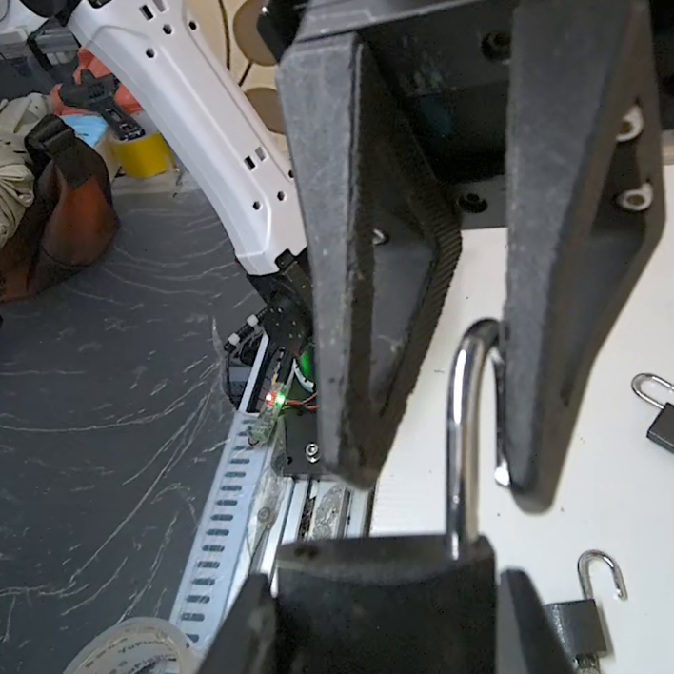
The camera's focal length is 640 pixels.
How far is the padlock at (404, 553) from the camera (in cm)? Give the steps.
Physical size ≈ 3.0 cm
Opposite edges: (282, 553), (493, 554)
Apparent size = √((493 − 282)² + (554 − 553)²) = 211 px
Depth = focal length × physical size ÷ apparent size = 640 × 3.0 ÷ 211 = 9.1 cm
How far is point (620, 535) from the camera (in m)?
0.427
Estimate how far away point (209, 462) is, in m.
0.522
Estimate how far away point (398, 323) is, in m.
0.141
